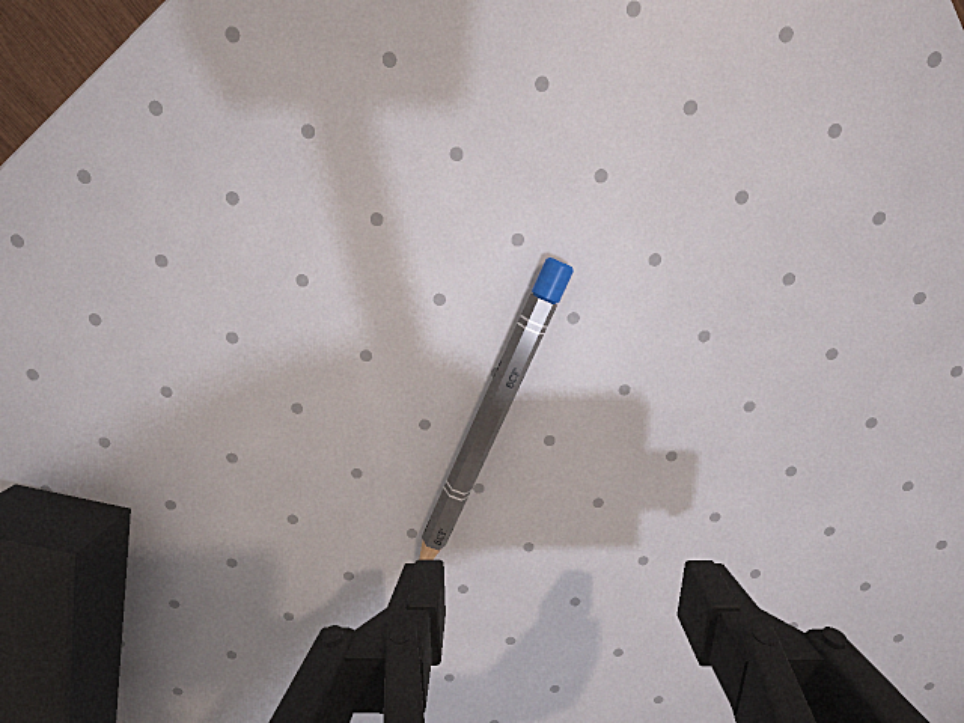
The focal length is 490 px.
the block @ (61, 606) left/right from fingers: left 157 millimeters
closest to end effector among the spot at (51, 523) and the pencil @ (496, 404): the pencil @ (496, 404)
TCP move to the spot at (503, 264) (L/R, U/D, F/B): left 16 millimeters; up 82 millimeters; forward 49 millimeters
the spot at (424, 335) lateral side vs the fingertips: left
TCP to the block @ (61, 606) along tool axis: 14 millimeters
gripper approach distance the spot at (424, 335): 47 millimeters
